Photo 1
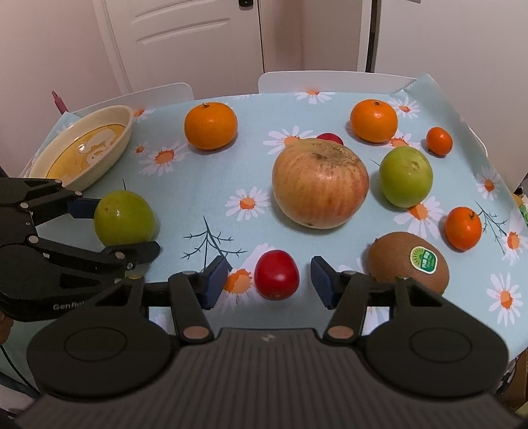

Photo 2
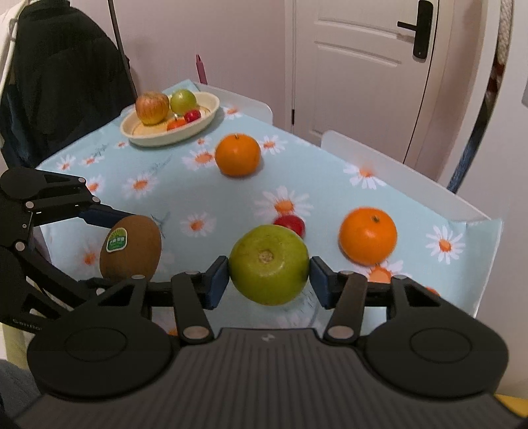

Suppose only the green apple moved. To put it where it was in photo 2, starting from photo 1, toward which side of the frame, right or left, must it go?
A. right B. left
B
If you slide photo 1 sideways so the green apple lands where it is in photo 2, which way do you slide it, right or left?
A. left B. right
A
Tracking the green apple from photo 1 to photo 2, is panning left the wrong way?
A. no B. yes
A
